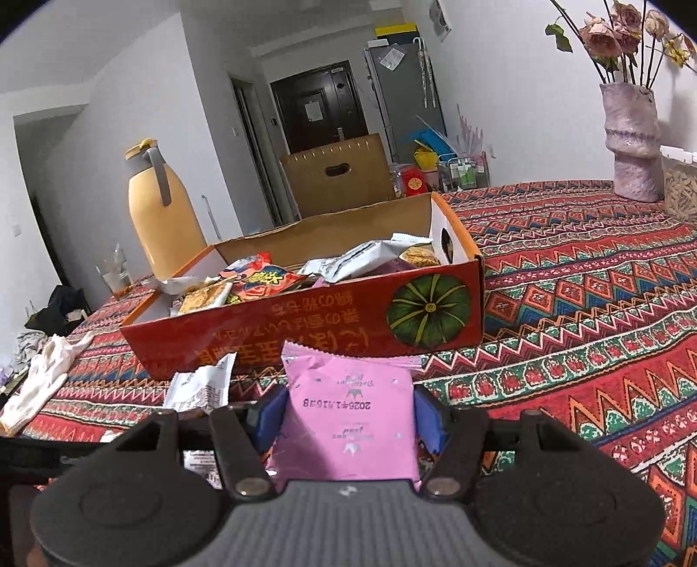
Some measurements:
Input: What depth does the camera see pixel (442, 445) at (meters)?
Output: 0.086
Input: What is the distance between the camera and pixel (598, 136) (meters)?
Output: 0.619
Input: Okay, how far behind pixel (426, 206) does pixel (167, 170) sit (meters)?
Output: 0.148
